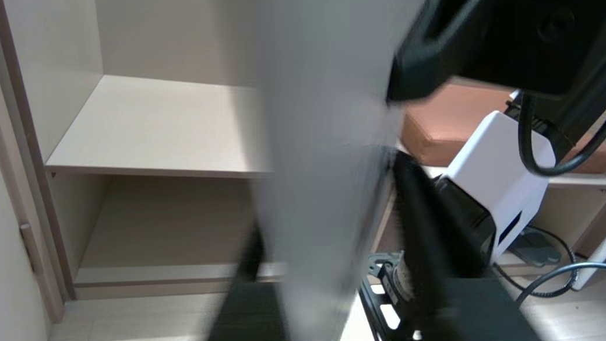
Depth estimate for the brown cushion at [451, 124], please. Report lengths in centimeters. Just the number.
111.3
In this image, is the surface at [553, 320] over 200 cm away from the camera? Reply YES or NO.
NO
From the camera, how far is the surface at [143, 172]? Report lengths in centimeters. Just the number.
77.2
